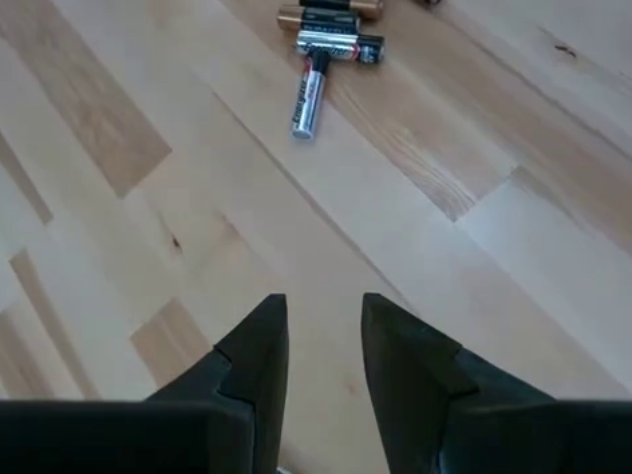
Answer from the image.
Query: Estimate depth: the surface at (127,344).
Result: 243 mm
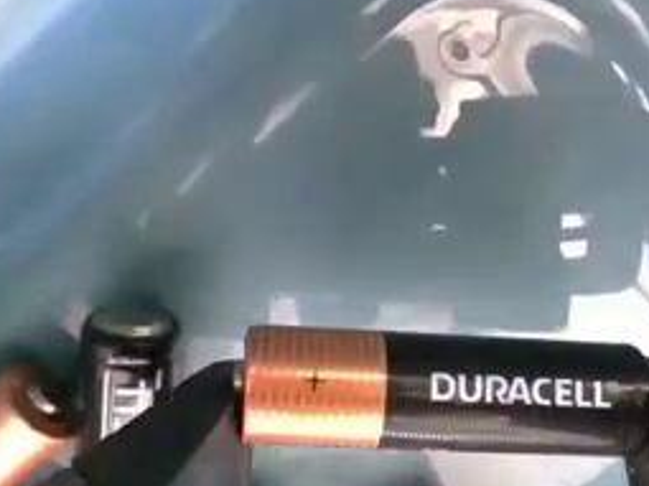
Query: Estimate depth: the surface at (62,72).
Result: 111 mm
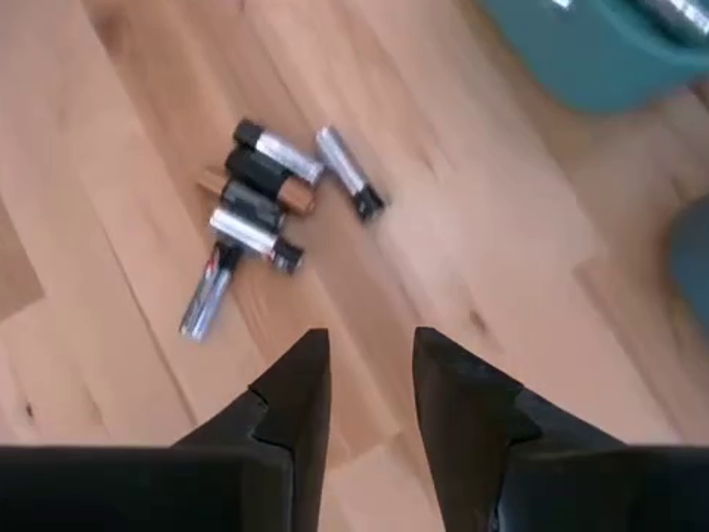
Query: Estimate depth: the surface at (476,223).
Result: 243 mm
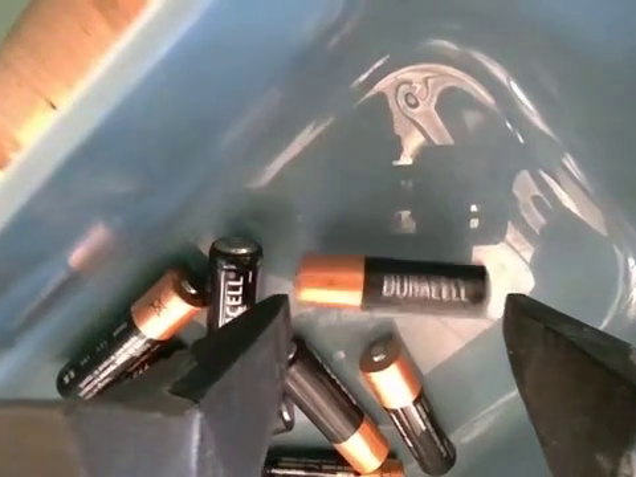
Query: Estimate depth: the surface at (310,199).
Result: 116 mm
